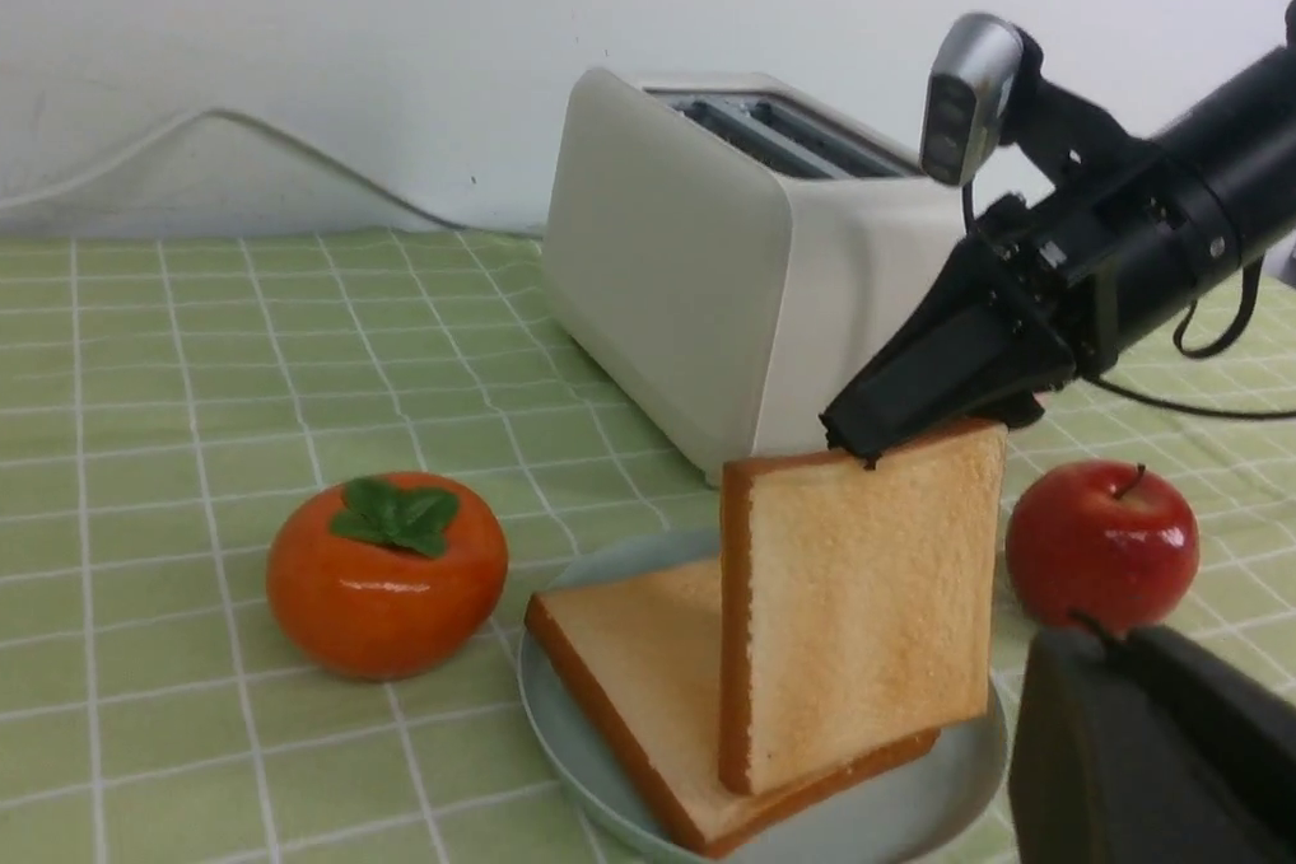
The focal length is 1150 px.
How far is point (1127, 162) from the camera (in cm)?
36.0
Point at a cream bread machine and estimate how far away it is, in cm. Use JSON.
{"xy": [679, 292], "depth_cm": 55.4}
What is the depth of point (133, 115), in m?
0.709
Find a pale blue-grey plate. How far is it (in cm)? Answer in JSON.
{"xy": [921, 799], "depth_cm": 42.1}
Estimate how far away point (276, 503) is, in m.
0.510
